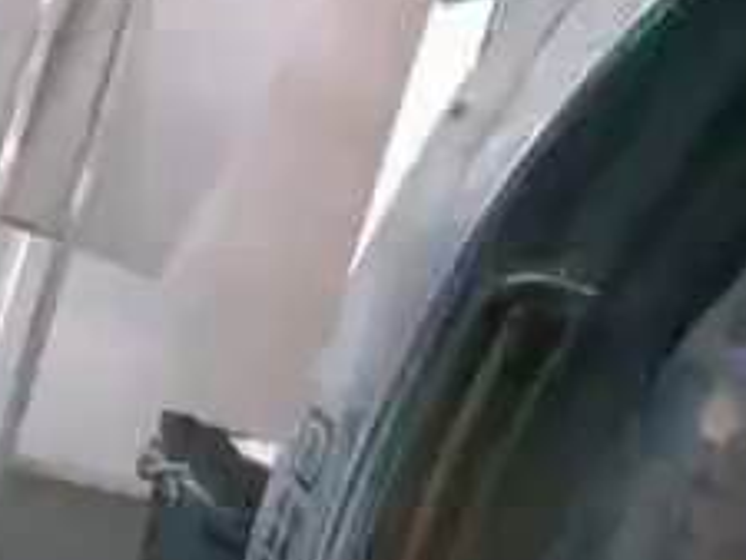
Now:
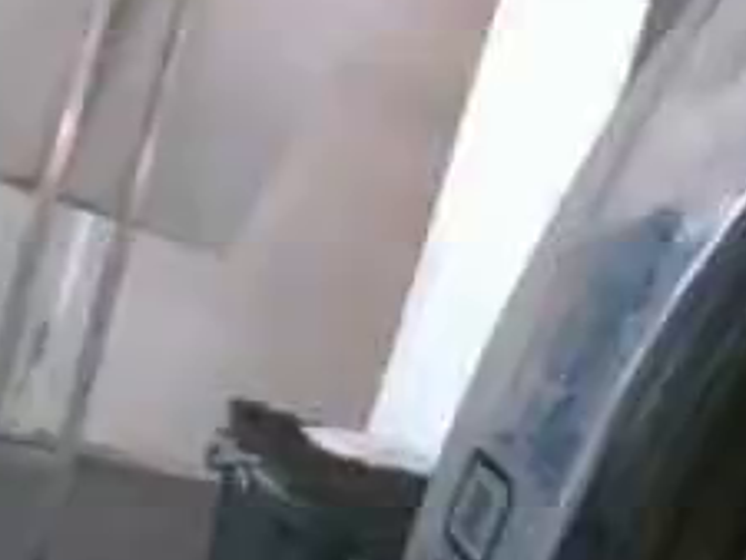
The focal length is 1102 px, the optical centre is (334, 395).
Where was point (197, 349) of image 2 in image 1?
[132, 366]
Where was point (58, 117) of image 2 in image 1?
[0, 142]
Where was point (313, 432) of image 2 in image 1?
[241, 443]
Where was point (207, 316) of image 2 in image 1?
[143, 334]
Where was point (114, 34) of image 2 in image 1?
[55, 64]
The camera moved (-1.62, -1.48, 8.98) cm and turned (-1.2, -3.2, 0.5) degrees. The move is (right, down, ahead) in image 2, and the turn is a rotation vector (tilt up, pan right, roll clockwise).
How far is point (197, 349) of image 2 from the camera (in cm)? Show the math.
Match in image 1: (132, 366)
Lens distortion: small
Corrected for the turn = (132, 366) rotated by (1.2, 3.2, -0.5) degrees = (195, 345)
Parallax in y = 345 - 349 = -4 px, too small to triangulate
Estimated depth ~ 333.8 cm
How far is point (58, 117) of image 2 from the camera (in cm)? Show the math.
Match in image 1: (0, 142)
Lens distortion: small
Corrected for the turn = (0, 142) rotated by (1.2, 3.2, -0.5) degrees = (62, 124)
Parallax in y = 124 - 117 = 7 px, too small to triangulate
Estimated depth ~ 135.7 cm
